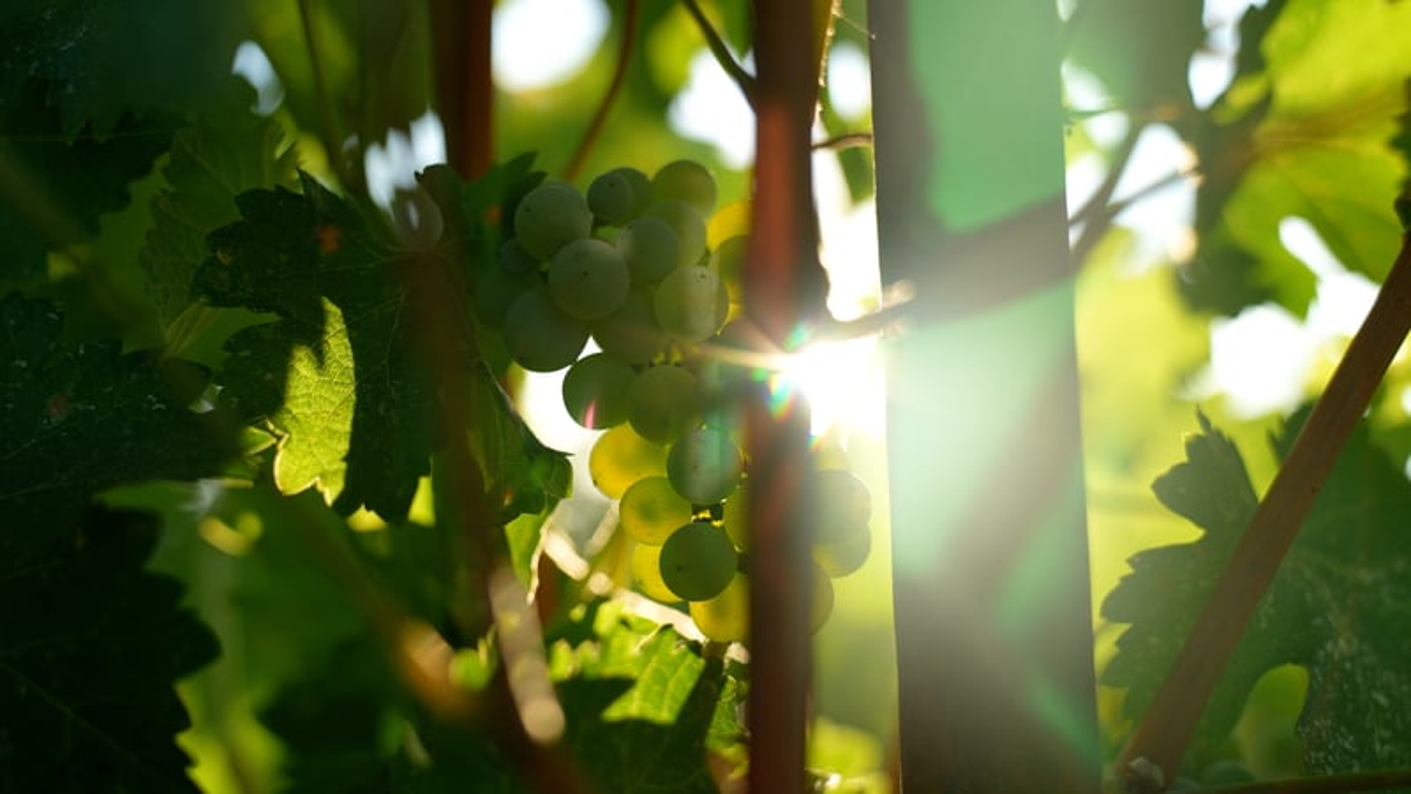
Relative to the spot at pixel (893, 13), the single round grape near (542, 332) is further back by 5.2 centimetres.
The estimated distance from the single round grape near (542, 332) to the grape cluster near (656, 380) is 2.2 centimetres.
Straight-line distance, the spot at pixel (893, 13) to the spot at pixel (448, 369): 10.7 centimetres.
